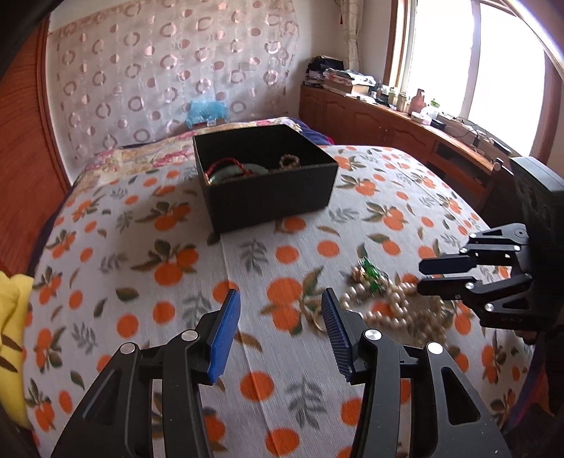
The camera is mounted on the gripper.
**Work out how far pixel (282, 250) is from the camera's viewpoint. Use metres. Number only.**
0.19

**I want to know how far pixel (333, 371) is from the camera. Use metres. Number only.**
0.12

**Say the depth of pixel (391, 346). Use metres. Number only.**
0.07

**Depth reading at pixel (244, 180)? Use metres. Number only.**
0.17

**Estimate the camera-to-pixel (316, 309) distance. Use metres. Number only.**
0.16

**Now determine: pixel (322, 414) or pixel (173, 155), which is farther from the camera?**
pixel (173, 155)

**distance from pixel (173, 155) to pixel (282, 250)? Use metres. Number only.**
1.06

